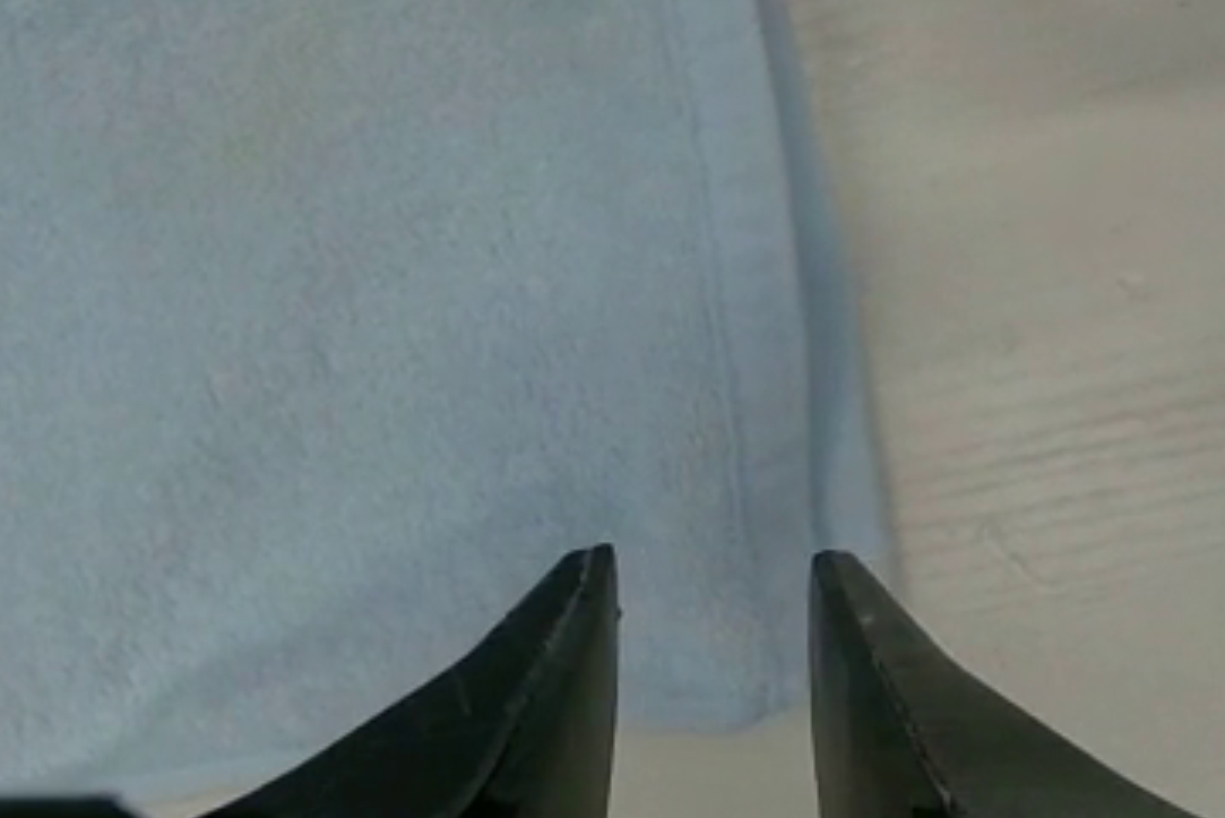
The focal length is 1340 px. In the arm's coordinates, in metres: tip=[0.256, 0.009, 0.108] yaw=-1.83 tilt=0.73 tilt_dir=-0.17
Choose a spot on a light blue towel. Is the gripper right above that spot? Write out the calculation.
Light blue towel: pixel (157, 290)
Where the gripper would land: (758, 441)
Error right in the image ≈ -0.111 m
Error up in the image ≈ 0.027 m
Image right, in the arm's axes = (cos(yaw), sin(yaw)) = (cos(-1.83), sin(-1.83)) = (-0.256, -0.967)
Image up, in the arm's axes = (-sin(yaw), cos(yaw)) = (0.967, -0.256)
Move = error right · image right + error up · image up = -0.111 · (-0.256, -0.967) + 0.027 · (0.967, -0.256) = (0.055, 0.100) m
Target = tip + move = (0.256, 0.009) + (0.055, 0.100) = (0.311, 0.109) m
Distance to move = √(0.055² + 0.100²) = 0.114 m
Lined up (within 0.02 m)? 0.114 ≥ 0.02, so no
